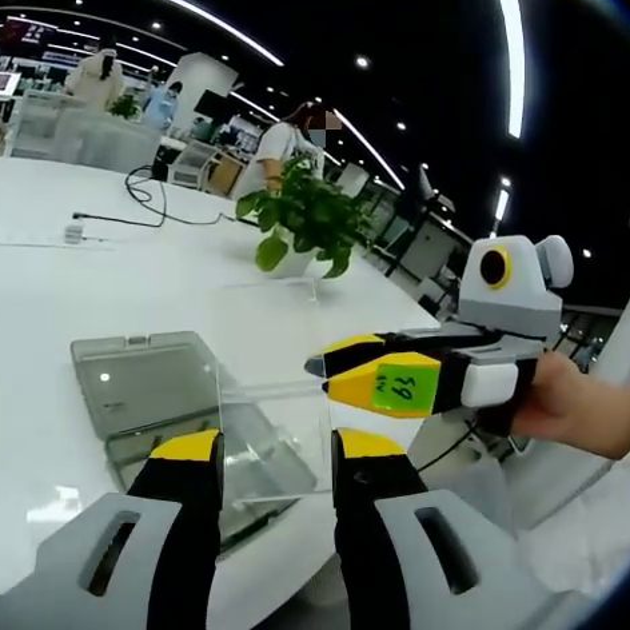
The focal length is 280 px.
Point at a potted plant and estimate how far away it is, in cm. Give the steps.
Pixel: (311, 222)
Edges: (253, 192), (349, 262)
Size in the image = sqrt((349 - 253)**2 + (262 - 192)**2) = 119 px
Actual size ~ 29.5 cm
Depth = focal length * actual size / size in the image = 280 * 29.5 / 119 = 69.4 cm
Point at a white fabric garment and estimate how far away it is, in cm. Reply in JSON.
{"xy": [284, 142], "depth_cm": 128.9}
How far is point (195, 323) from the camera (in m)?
0.422
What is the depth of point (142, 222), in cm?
61.4
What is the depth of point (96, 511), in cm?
4.6
